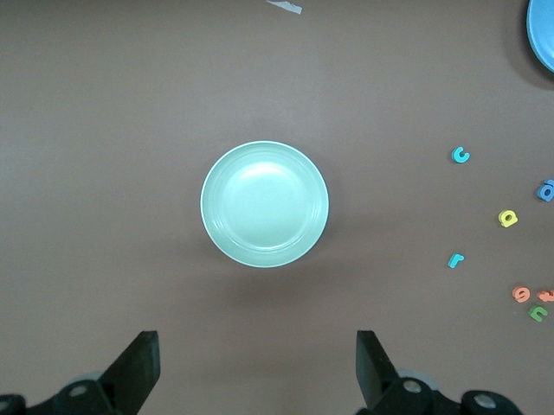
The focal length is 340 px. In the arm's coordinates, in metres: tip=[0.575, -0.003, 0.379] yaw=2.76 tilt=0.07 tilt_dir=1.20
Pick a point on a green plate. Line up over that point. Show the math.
Green plate: at (265, 204)
Spot straight below the gripper: (273, 212)
Offset right in the picture ≈ -0.012 m
Offset up in the picture ≈ 0.014 m
Picture right, in the arm's axes = (cos(yaw), sin(yaw)) = (cos(2.76), sin(2.76)) = (-0.928, 0.372)
Picture up, in the arm's axes = (-sin(yaw), cos(yaw)) = (-0.372, -0.928)
Move = offset right × picture right + offset up × picture up = -0.012 × (-0.928, 0.372) + 0.014 × (-0.372, -0.928) = (0.006, -0.017) m
Goal = tip + move = (0.575, -0.003) + (0.006, -0.017) = (0.581, -0.020) m
Distance to move = √(0.006² + (-0.017)²) = 0.018 m
Lined up before moving (within 0.02 m)? 0.018 < 0.02, so yes
